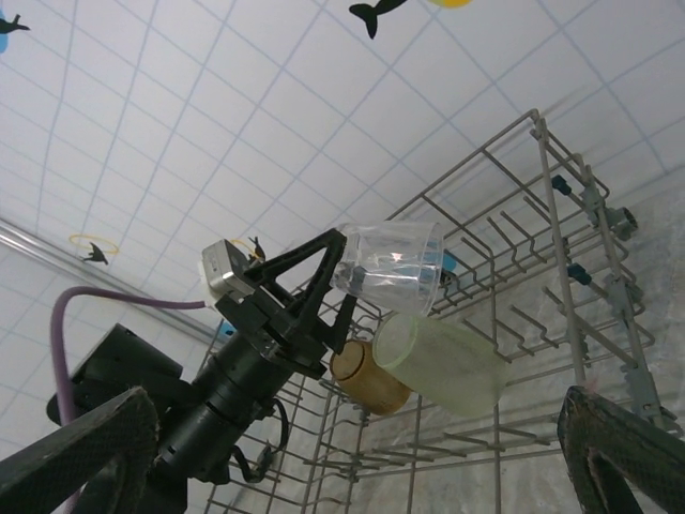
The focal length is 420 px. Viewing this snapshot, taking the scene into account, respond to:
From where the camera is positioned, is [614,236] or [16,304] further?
[16,304]

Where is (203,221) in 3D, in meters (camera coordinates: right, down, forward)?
(-0.239, -0.061, 0.699)

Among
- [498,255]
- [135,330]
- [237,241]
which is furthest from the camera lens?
[135,330]

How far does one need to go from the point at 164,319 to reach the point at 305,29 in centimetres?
73.3

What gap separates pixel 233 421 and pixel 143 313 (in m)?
0.729

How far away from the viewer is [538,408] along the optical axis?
15.77 inches

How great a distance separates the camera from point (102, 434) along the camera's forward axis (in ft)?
0.250

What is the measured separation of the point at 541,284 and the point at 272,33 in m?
0.406

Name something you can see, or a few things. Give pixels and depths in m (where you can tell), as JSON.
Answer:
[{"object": "clear cup", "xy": [391, 267]}, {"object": "amber cup", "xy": [369, 377], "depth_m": 0.444}, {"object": "dish rack", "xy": [557, 193]}, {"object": "pale green cup", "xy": [444, 363], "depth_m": 0.371}]

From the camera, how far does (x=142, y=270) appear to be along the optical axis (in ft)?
2.836

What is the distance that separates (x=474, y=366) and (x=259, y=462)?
1.850 ft

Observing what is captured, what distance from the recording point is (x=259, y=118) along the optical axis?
52.3cm

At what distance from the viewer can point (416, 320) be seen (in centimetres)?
37.1

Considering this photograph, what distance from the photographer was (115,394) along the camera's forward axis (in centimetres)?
27.0

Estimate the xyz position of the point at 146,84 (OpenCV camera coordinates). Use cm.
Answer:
(-25.2, -21.8, 52.1)

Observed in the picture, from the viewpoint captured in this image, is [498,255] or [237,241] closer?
[498,255]

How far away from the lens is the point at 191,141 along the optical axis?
577 millimetres

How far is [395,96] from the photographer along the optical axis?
1.510ft
